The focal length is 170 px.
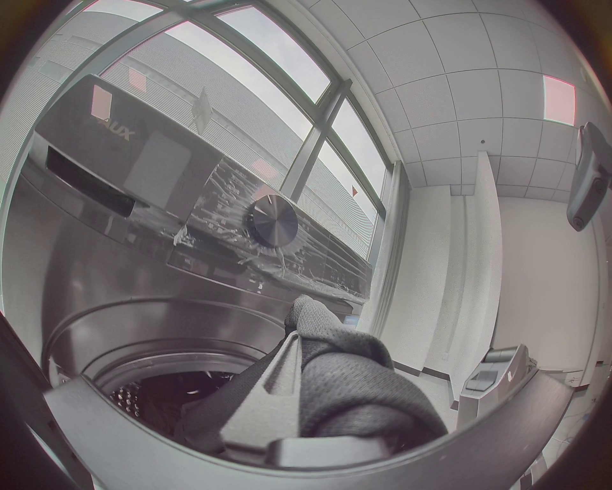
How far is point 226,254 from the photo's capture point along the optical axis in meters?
0.15

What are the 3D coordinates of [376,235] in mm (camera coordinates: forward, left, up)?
(2055, -913, 111)

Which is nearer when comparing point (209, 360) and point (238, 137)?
point (209, 360)

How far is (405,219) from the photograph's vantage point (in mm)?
2413

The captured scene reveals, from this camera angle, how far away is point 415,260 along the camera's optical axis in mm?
2197

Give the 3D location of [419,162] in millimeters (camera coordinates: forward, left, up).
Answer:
(2129, -1783, 1275)

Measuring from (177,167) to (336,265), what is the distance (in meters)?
0.25

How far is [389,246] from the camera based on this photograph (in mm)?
1873

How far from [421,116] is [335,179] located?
1497 mm

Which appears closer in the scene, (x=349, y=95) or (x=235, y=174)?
(x=235, y=174)

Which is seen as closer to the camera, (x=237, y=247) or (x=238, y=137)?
(x=237, y=247)

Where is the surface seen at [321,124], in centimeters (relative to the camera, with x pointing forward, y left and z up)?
(118.1, -13.1, 98.6)

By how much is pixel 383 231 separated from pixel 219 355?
2.15 m

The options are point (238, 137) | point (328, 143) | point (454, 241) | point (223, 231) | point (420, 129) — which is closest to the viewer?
point (223, 231)

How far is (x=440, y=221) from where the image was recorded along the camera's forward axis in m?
2.16

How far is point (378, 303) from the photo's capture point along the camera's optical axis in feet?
5.77

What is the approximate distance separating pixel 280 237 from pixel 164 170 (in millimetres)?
129

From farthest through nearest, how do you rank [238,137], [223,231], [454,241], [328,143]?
1. [454,241]
2. [328,143]
3. [238,137]
4. [223,231]

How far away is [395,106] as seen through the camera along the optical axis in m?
1.49

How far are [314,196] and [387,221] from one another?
1.25 metres

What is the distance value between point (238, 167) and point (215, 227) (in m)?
0.07

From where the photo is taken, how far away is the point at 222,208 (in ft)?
0.48

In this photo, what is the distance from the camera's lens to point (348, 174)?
5.253ft
